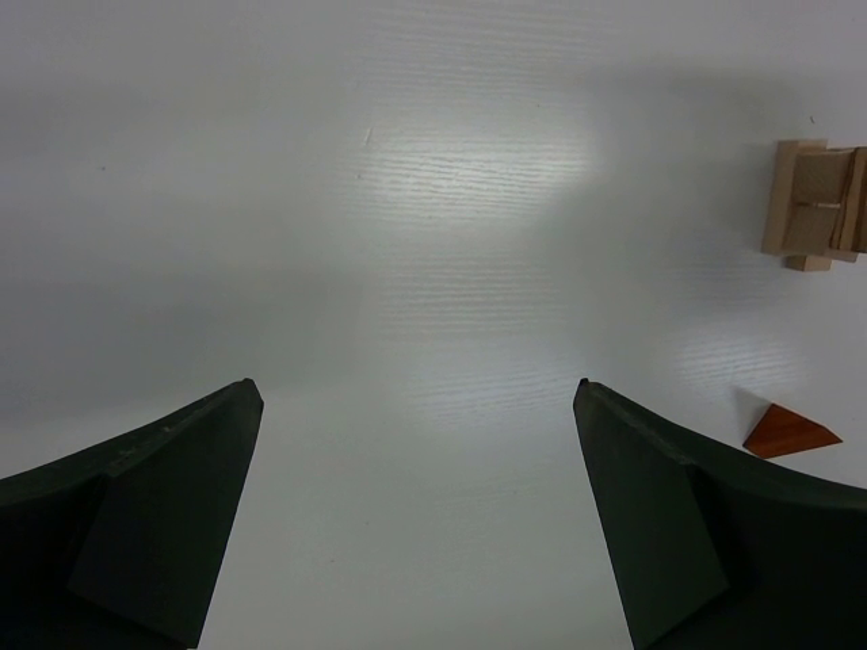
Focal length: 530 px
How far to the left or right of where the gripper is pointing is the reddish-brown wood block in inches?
Right by 11 inches.
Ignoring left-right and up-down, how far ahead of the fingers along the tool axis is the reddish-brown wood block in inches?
4 inches.
